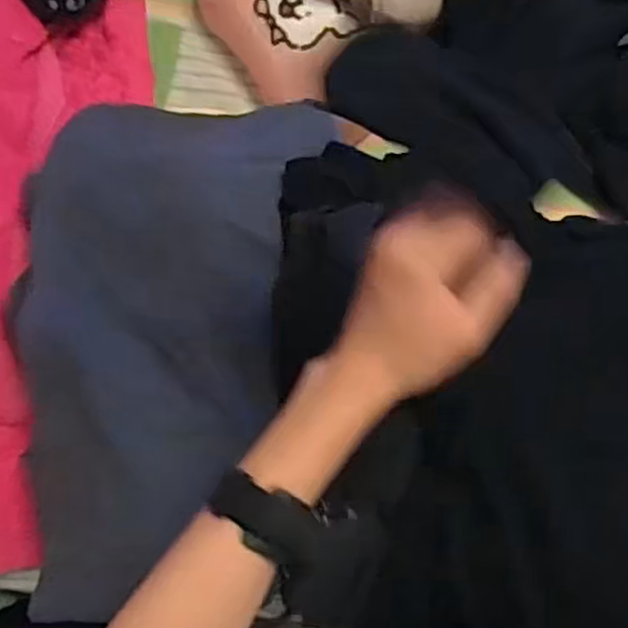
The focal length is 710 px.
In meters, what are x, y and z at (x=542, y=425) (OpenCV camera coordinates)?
(0.212, 0.106, 0.624)

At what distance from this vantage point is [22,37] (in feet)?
2.920

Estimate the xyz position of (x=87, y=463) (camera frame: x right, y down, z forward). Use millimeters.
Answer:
(-197, 141, 669)

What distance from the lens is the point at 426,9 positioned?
79.5cm

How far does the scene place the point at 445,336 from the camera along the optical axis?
386 mm

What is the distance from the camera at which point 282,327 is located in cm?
67.7

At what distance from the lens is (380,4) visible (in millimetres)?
762

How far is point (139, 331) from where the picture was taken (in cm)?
70.1

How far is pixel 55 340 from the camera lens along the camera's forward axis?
697 millimetres

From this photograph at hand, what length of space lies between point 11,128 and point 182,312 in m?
0.326

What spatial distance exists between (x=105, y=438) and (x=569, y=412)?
0.422 metres

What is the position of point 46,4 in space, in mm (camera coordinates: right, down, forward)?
(-286, -335, 902)

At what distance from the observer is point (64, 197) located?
73.8 centimetres

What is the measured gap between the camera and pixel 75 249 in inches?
28.48
